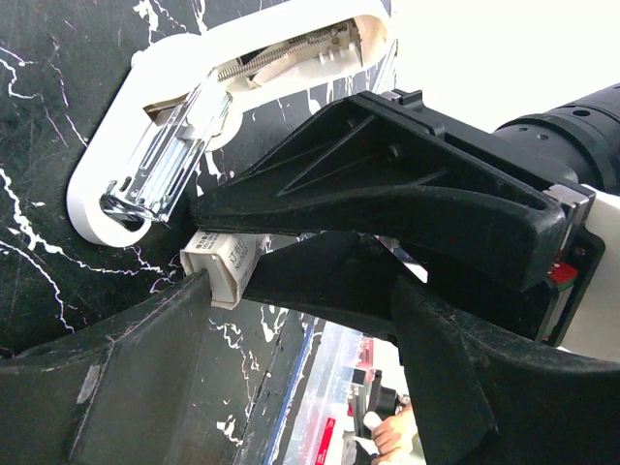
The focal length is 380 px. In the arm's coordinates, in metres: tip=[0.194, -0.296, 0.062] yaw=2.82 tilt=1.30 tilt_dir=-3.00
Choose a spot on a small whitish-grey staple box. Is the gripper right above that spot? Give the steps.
Small whitish-grey staple box: pixel (219, 271)
Going straight down, the gripper lands at: (298, 283)
Error right in the image: about -0.008 m
Error up in the image: about 0.004 m
Image right, in the arm's axes = (cos(yaw), sin(yaw)) = (cos(2.82), sin(2.82)) = (-0.949, 0.316)
Image up, in the arm's axes = (-sin(yaw), cos(yaw)) = (-0.316, -0.949)
Move = error right * image right + error up * image up = -0.008 * (-0.949, 0.316) + 0.004 * (-0.316, -0.949) = (0.006, -0.006) m
New position = tip + move = (0.194, -0.296) + (0.006, -0.006) = (0.200, -0.302) m
Distance to move = sqrt(0.006^2 + (-0.006)^2) = 0.008 m
Lined up (within 0.02 m)? 0.008 < 0.02, so yes
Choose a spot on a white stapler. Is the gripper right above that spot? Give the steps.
White stapler: pixel (102, 200)
Going straight down, the gripper lands at: (298, 283)
Error right in the image: about -0.046 m
Error up in the image: about 0.045 m
Image right, in the arm's axes = (cos(yaw), sin(yaw)) = (cos(2.82), sin(2.82)) = (-0.949, 0.316)
Image up, in the arm's axes = (-sin(yaw), cos(yaw)) = (-0.316, -0.949)
Move = error right * image right + error up * image up = -0.046 * (-0.949, 0.316) + 0.045 * (-0.316, -0.949) = (0.029, -0.057) m
New position = tip + move = (0.194, -0.296) + (0.029, -0.057) = (0.223, -0.353) m
Distance to move = sqrt(0.029^2 + (-0.057)^2) = 0.064 m
Lined up (within 0.02 m)? 0.064 >= 0.02, so no
